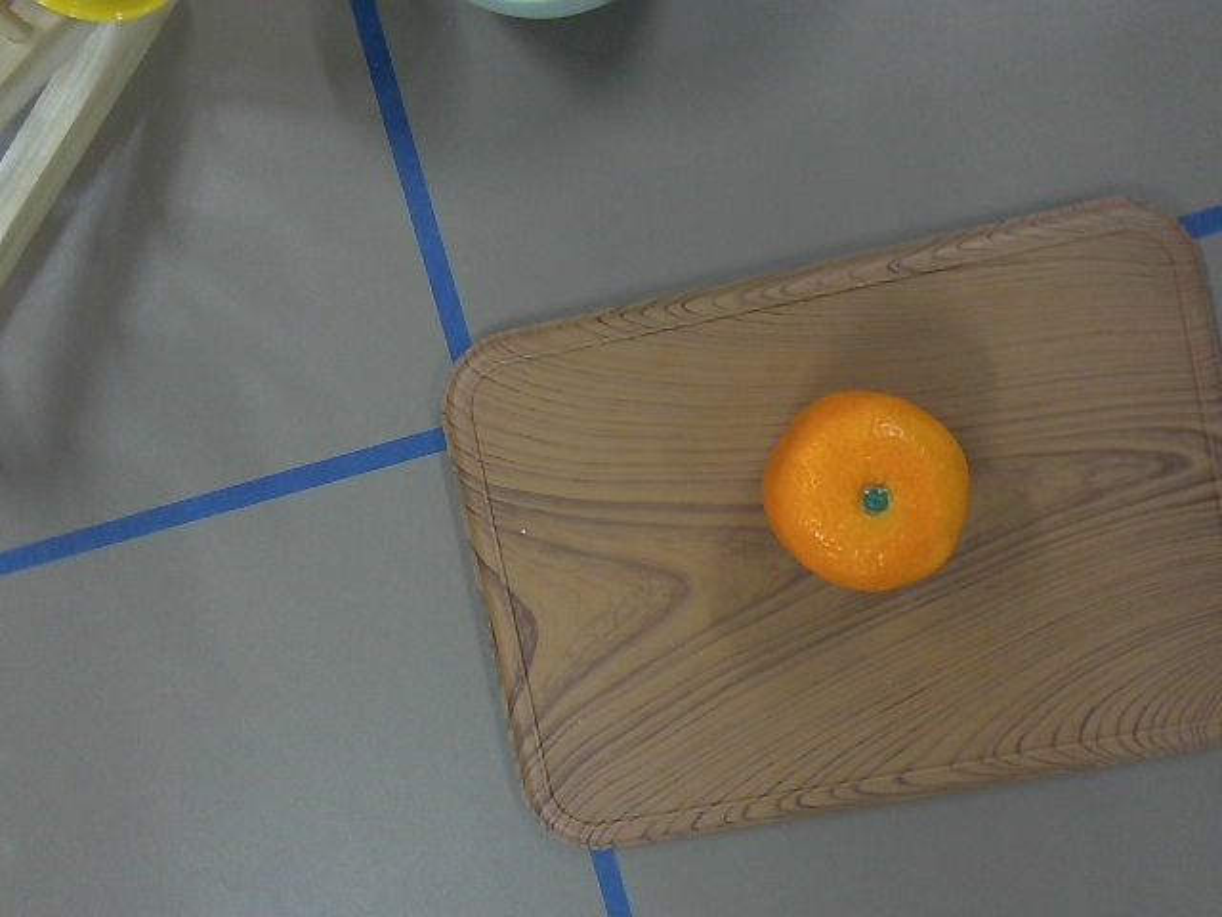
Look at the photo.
Query: To get the orange at x=867, y=478 centred in the shot as soon as possible, should the camera turn right or left?
Result: right
Query: Would shoving the orange at x=867, y=478 leftward bring it closer to the middle of the picture?
Result: yes
